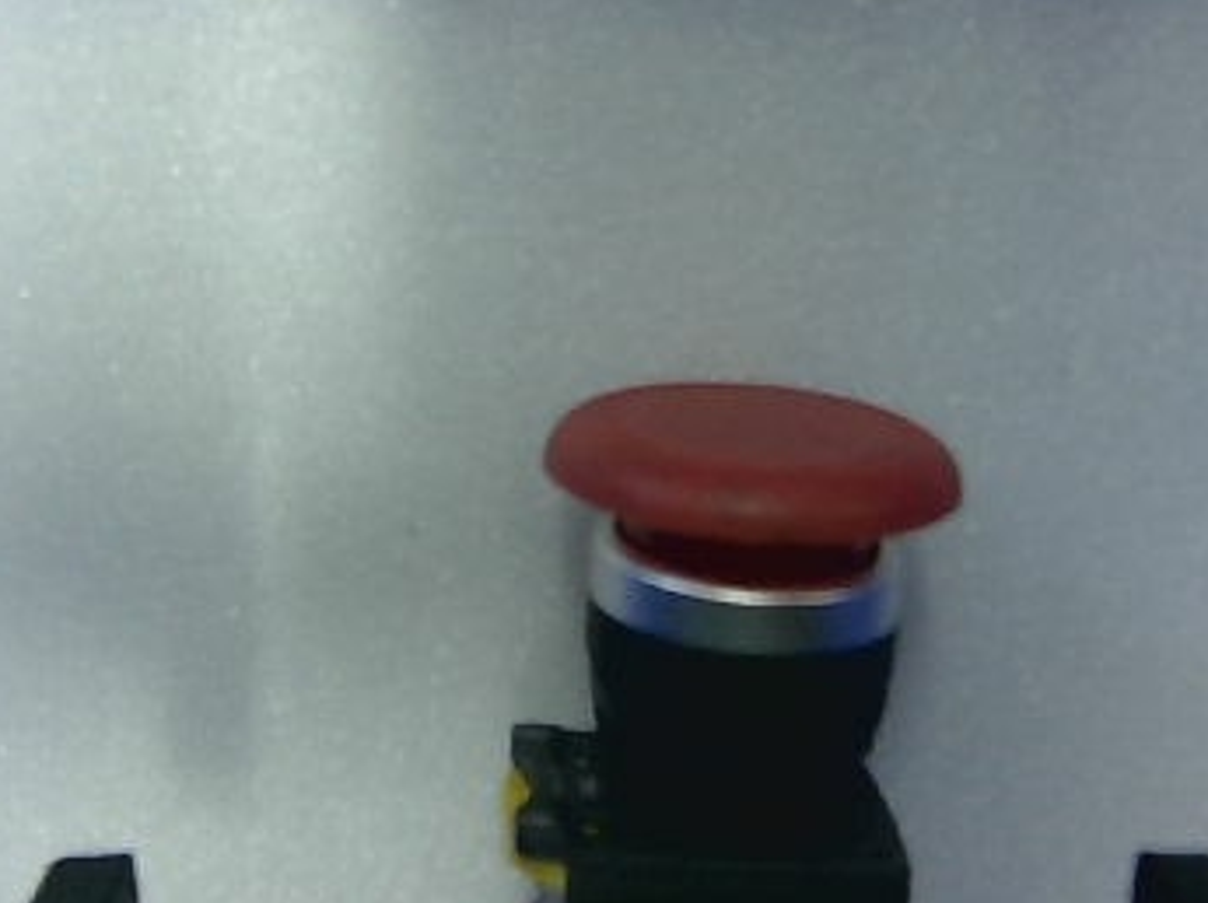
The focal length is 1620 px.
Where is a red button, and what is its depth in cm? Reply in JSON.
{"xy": [698, 463], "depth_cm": 14.8}
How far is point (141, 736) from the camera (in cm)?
17.9
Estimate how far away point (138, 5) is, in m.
0.172
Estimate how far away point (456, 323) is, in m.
0.176
